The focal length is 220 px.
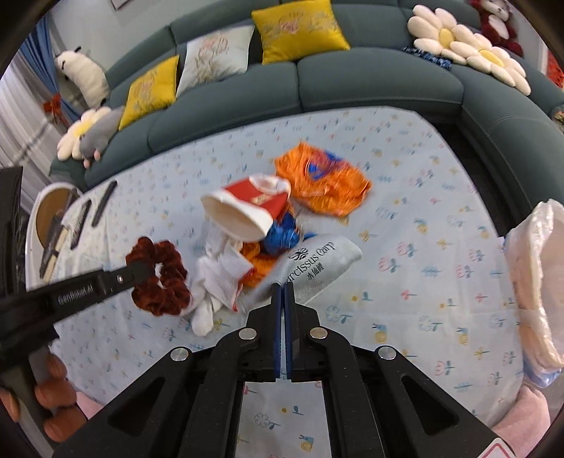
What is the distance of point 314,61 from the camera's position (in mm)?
708

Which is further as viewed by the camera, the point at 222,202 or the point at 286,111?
the point at 286,111

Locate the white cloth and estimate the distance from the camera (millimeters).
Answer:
(219, 275), 218 millimeters

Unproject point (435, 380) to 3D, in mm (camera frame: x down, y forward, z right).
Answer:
(138, 138, 147)

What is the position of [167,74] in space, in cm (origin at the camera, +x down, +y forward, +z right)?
(-94.1, 86.7, -67.2)

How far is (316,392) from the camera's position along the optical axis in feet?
0.547

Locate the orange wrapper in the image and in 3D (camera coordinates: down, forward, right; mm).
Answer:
(324, 187), at (-60, 255, 50)

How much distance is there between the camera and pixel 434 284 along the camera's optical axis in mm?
187

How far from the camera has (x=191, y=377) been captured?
6.2 centimetres

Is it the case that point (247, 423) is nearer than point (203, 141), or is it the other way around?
point (247, 423)

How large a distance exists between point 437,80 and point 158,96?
133.4cm

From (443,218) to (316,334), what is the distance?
9.52 inches

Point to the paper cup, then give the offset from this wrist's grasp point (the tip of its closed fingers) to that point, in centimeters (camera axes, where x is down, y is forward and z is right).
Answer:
(243, 215), offset (-5.7, 7.7, -3.9)

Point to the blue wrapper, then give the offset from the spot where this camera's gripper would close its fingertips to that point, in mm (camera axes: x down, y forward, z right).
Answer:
[282,236], offset (-37, 105, -2)

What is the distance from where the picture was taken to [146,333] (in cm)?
23.6

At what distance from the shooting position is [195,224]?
0.311 meters

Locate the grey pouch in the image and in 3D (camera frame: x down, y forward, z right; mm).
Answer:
(317, 264), at (18, 138, 22)

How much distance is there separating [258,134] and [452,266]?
39.4 cm

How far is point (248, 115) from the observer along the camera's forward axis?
713 millimetres

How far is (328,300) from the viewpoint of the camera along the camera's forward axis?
0.212 metres

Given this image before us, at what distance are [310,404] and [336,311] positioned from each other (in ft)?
0.321

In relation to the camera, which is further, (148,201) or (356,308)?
(148,201)
